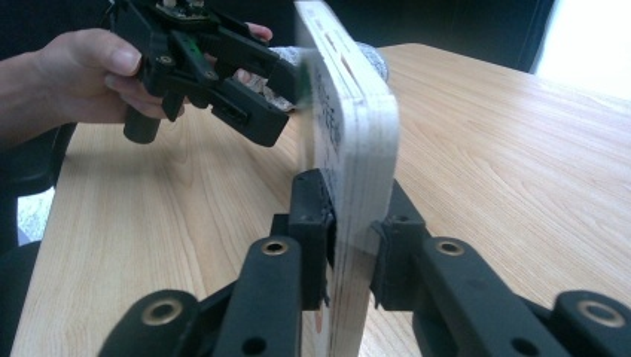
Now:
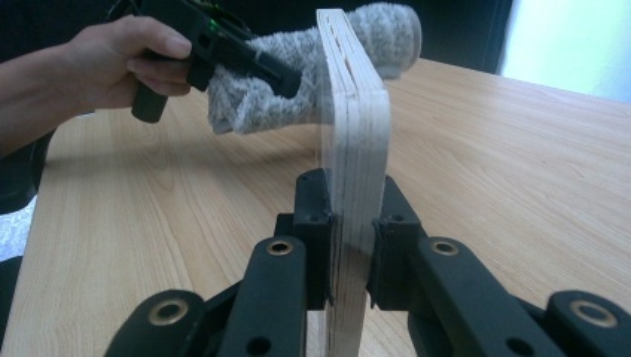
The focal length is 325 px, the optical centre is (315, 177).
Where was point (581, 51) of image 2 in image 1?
out of view
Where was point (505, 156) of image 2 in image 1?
[549, 170]
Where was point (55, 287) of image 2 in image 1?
[69, 285]
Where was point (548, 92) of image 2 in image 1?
[597, 99]
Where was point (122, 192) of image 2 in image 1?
[141, 186]
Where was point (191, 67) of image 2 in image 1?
moved
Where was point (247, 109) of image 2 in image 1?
moved
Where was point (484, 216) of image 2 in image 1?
[525, 238]
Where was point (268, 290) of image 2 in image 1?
on the gripper
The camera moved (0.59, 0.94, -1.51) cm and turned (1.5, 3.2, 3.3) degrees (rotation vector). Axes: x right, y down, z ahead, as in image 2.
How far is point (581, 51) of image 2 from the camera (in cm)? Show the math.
Same point in image 1: out of view, so can't triangulate
Depth by eye ≈ 93.7 cm
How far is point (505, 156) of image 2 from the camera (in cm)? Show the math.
Same point in image 1: (549, 170)
Lens distortion: small
Corrected for the turn = (549, 170) rotated by (-1.5, -3.2, -3.3) degrees = (522, 166)
Shift in x = 522 - 505 = 17 px
Pixels from centre = 522 - 315 = 207 px
Depth = (focal length · move right - pixels from centre · move ahead) / shift = (325 · 0.59 - 207 · (-1.51)) / 17 = (191.75 - (-312.57)) / 17 = 504.32 / 17 = 29.7 cm
